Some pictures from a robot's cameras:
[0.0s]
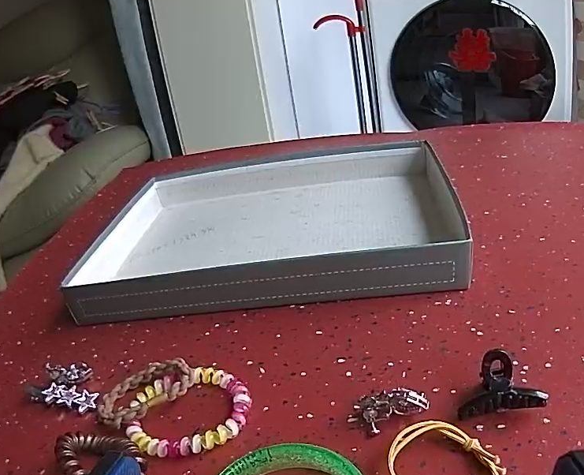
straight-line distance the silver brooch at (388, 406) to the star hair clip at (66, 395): 196 millimeters.
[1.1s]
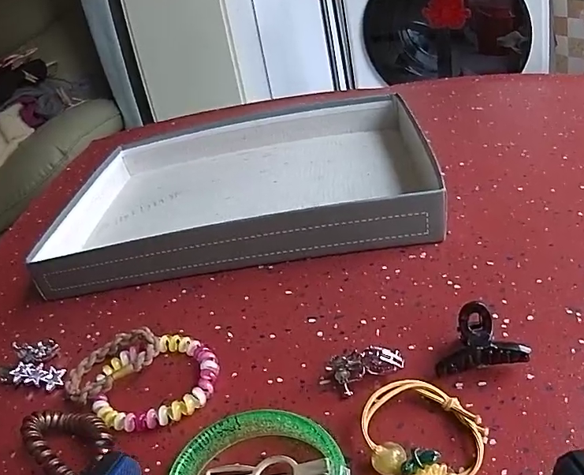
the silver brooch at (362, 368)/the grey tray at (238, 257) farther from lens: The grey tray.
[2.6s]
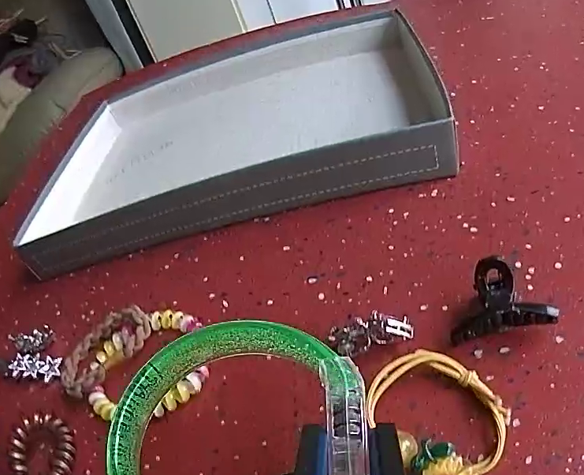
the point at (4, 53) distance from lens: 1106 millimeters.
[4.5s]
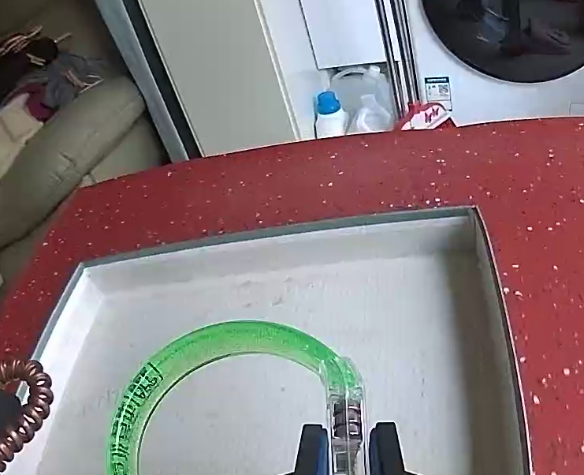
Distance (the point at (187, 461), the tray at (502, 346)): 173 millimeters.
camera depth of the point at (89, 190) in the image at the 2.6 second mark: 389 millimeters.
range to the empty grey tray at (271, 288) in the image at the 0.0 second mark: 311 millimeters.
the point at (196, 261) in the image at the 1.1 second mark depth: 306 millimeters.
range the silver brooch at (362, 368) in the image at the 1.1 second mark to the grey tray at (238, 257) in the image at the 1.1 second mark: 123 millimeters.
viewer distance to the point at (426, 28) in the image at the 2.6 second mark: 428 millimeters.
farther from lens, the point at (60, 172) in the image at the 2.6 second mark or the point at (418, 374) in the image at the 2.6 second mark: The point at (60, 172) in the image at the 2.6 second mark.
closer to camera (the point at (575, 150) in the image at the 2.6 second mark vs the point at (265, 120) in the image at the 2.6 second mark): The point at (575, 150) in the image at the 2.6 second mark.
